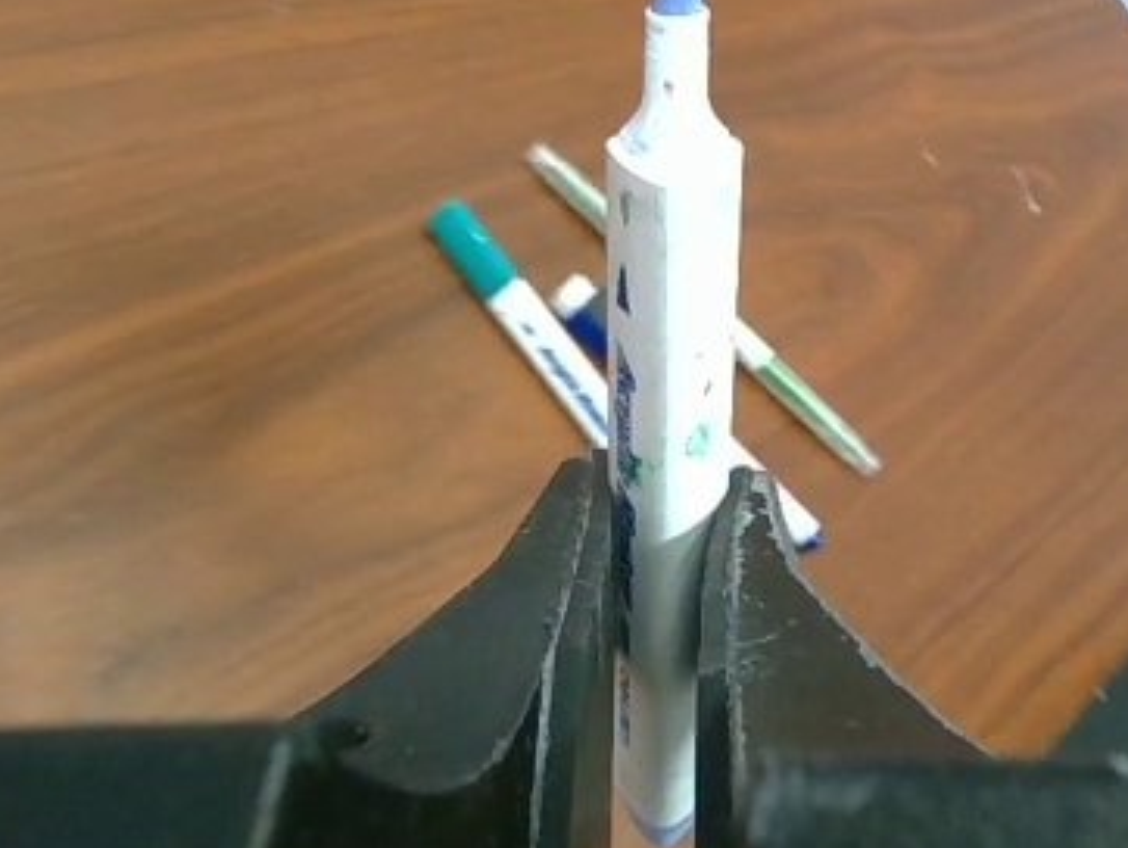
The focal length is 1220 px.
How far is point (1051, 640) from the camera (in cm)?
42.4
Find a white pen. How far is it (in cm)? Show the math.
Location: (668, 319)
Opposite edges: (613, 384), (735, 382)
Size in pixels = √((735 − 613)² + (384 − 382)²) = 122 px
Real size ≈ 1.2 cm
Depth = focal length × real size ÷ size in pixels = 1220 × 1.2 ÷ 122 = 12.0 cm
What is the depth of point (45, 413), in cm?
27.0
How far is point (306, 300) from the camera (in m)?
0.32
